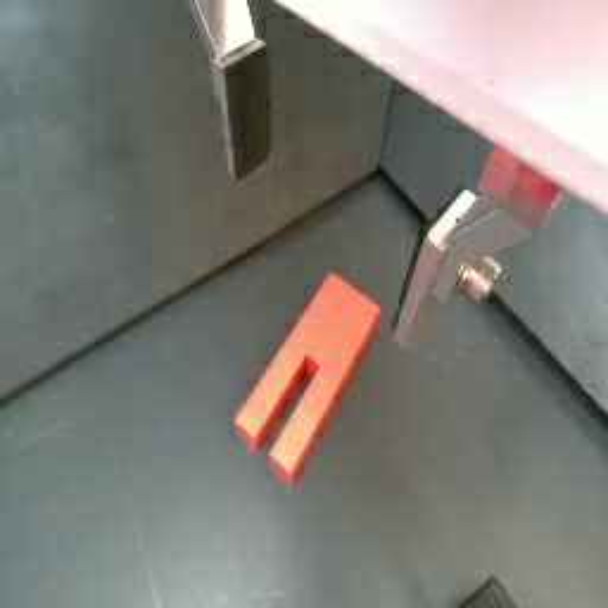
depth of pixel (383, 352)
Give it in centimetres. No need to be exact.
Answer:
approx. 25 cm
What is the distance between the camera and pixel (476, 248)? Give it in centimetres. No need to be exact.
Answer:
approx. 10 cm
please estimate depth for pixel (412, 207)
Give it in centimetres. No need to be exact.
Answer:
approx. 31 cm
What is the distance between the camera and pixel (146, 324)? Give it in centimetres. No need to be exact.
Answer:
approx. 25 cm
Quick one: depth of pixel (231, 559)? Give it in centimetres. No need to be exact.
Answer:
approx. 19 cm
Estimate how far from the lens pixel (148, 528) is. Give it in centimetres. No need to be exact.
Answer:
approx. 20 cm
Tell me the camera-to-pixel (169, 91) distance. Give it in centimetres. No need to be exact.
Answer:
approx. 24 cm
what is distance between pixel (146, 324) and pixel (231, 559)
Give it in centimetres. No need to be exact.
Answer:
approx. 13 cm
